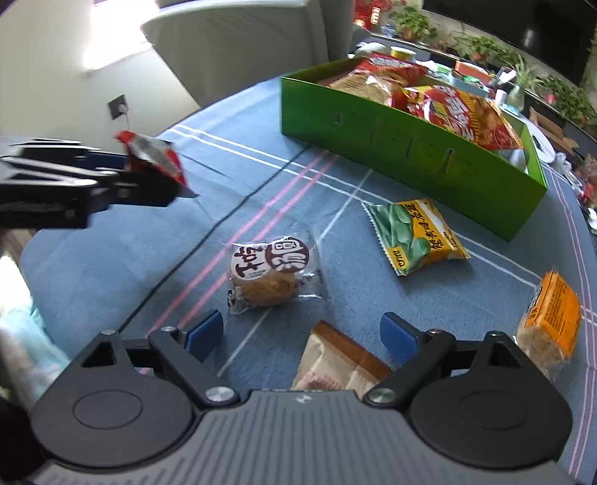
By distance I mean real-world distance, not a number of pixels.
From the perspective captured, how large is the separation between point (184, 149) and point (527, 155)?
392mm

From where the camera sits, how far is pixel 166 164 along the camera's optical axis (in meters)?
0.140

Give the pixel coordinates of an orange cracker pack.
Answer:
(552,317)

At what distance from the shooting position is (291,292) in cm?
15.5

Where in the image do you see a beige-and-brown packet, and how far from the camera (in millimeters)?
[335, 362], 125 millimeters

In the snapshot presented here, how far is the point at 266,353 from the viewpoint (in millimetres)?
144

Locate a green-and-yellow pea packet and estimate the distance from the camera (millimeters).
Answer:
(414, 234), 188 millimeters

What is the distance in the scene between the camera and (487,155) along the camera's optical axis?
7.04 inches

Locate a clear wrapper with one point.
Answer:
(274, 274)

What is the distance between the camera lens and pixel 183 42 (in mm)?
548

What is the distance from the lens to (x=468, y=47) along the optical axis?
1484 mm

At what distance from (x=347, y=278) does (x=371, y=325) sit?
0.036 metres

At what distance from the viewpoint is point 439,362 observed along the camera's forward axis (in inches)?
2.82

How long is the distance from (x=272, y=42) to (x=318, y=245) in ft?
1.801

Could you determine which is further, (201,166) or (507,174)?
(201,166)

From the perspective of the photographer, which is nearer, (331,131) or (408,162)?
(408,162)

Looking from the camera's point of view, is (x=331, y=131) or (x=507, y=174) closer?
(x=507, y=174)

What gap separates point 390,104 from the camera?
24.8cm

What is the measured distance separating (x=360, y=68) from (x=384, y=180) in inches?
7.37

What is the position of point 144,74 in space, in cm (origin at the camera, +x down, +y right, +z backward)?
(-74.2, -66.9, -86.9)

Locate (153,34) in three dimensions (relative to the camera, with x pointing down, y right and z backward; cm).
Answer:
(-60.8, -42.2, -52.2)
